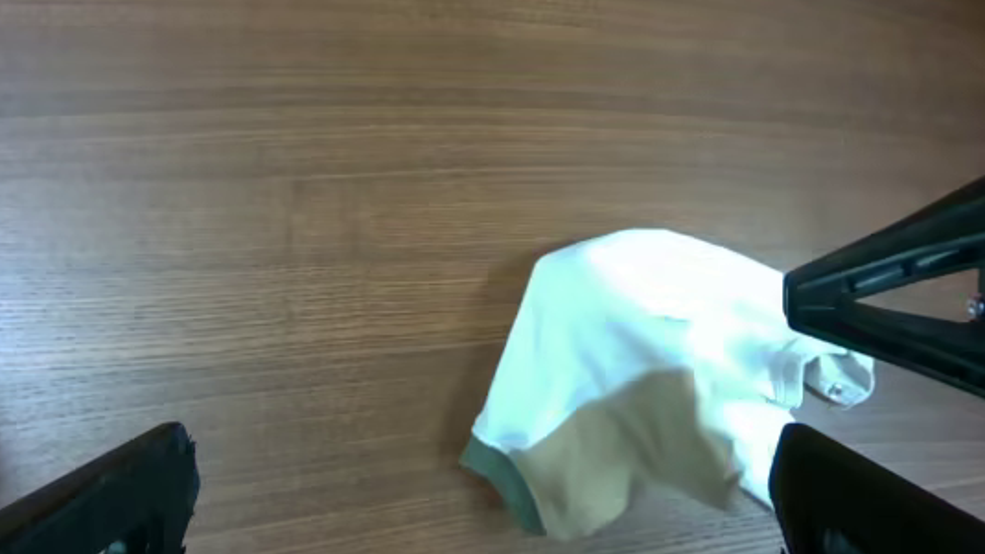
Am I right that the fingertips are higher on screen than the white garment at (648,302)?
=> no
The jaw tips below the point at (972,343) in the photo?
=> yes
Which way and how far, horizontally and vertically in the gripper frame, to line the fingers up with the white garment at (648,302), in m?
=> 0.099 meters right and 0.123 meters down
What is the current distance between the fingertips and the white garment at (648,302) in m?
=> 0.290 meters
